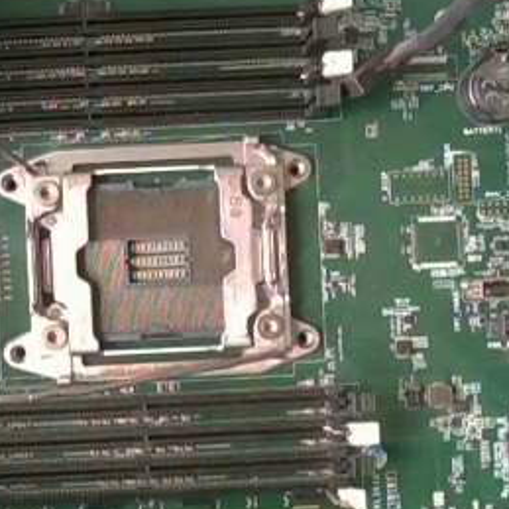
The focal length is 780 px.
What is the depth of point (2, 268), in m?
0.256
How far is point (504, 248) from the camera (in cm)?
25.5
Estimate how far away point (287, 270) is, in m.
0.252
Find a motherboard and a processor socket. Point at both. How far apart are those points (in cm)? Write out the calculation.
Motherboard: at (109, 285), depth ~ 25.3 cm
Processor socket: at (156, 242), depth ~ 25.3 cm
Difference across the image ~ 2.1 cm
Depth difference = 25.3 - 25.3 = 0.0 cm
Straight-line distance = sqrt(difference across the image**2 + depth difference**2) = sqrt(2.1**2 + 0.0**2) = 2.1 cm
